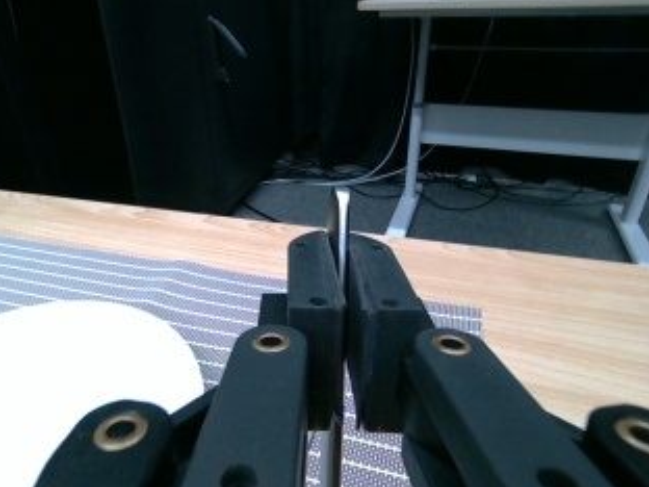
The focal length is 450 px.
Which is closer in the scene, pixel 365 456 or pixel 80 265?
pixel 365 456

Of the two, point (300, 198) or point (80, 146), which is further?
point (300, 198)

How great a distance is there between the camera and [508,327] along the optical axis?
0.286 meters

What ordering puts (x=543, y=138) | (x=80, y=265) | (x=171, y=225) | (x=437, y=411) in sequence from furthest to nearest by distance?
(x=543, y=138), (x=171, y=225), (x=80, y=265), (x=437, y=411)

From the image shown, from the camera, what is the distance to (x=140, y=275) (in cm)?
33.9

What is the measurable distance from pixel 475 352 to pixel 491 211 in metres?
1.726

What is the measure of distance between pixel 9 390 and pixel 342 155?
6.089 feet

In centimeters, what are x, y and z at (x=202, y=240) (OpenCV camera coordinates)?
(-10.4, -0.3, 38.1)

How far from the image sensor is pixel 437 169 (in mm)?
1977

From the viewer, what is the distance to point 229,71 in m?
1.468

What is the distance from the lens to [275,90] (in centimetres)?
187.0

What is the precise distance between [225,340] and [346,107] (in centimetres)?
174.7

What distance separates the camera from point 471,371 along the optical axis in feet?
0.216

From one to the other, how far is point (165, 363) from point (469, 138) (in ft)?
4.926

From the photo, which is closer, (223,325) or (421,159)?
(223,325)

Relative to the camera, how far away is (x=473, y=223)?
1624 millimetres

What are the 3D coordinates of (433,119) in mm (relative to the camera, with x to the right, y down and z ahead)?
(378, -432, 1599)

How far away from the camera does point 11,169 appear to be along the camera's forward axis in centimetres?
130.8

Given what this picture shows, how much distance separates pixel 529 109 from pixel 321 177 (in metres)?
0.842

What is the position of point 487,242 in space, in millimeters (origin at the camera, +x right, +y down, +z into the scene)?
(533, -4, 1518)

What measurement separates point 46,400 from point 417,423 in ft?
0.782

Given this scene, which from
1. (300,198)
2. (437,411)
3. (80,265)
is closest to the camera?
(437,411)

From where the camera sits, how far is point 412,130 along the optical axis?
160.0 cm
